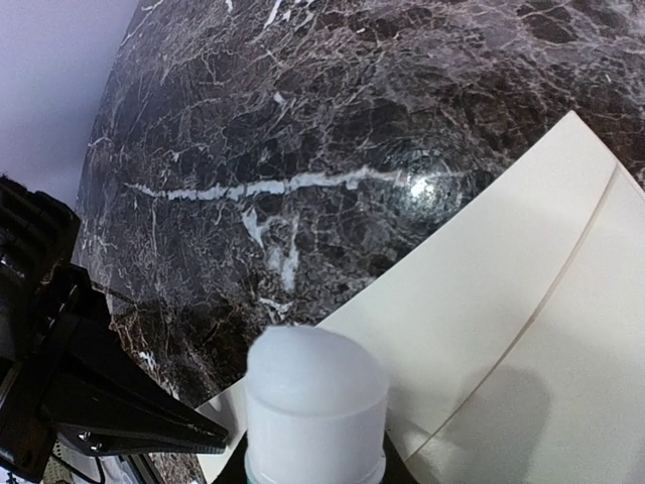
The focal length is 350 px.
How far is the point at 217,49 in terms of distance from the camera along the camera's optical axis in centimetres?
18.6

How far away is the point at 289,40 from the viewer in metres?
0.140

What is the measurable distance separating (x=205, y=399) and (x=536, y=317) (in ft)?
0.502

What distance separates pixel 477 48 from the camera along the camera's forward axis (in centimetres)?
8.4

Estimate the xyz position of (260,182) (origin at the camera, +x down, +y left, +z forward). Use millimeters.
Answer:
(-25, 22, 142)

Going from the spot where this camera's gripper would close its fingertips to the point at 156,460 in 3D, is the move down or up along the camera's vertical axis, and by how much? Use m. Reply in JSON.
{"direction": "down", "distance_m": 0.107}

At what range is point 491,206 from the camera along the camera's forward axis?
80 mm

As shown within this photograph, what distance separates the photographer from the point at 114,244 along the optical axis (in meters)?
0.276

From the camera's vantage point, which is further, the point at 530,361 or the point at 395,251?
the point at 395,251

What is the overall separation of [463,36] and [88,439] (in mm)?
214

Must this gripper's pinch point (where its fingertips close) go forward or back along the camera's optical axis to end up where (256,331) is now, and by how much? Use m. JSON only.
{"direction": "forward", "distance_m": 0.041}

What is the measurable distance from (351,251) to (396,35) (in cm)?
7.6

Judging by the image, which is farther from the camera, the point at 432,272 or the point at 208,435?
the point at 208,435

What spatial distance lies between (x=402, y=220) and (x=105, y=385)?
128mm

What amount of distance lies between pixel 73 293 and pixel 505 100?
7.30 inches

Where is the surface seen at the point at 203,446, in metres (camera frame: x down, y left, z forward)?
(0.086, 0.047, 0.124)

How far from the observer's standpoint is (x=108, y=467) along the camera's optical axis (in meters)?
0.283

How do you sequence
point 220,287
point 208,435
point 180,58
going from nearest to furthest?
point 208,435
point 220,287
point 180,58

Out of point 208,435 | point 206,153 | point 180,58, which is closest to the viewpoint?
point 208,435

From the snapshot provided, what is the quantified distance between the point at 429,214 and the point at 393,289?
24 mm

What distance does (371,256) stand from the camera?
104 mm

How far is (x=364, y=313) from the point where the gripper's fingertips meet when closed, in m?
0.035

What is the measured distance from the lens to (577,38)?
63 mm

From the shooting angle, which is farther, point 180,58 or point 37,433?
point 180,58

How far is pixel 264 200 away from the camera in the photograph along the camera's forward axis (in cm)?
13.9

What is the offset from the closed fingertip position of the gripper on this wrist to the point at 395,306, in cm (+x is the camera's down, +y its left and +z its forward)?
(-3.4, -2.3, 0.3)

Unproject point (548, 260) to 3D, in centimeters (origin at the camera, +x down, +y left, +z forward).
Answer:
(0.4, -5.6, 6.9)
